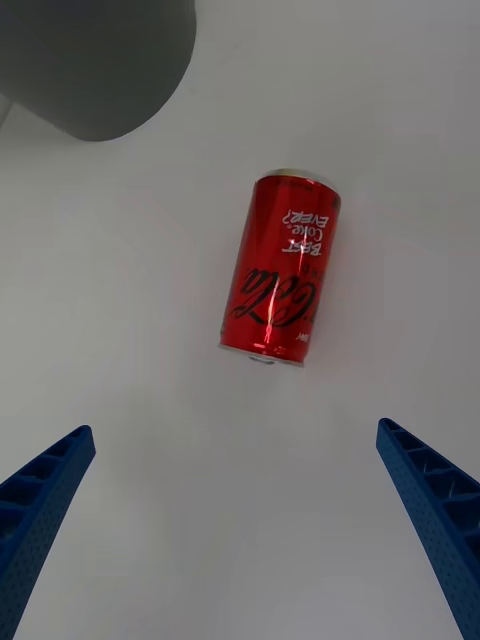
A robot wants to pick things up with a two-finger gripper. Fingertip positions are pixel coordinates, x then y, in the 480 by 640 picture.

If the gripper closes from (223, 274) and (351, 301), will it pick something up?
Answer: Yes

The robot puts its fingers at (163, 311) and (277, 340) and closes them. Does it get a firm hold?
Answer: No

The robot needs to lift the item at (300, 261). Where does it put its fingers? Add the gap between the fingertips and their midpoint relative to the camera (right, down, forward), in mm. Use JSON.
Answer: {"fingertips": [[233, 264], [345, 283]], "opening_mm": 71, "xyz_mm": [29, -29, 236]}

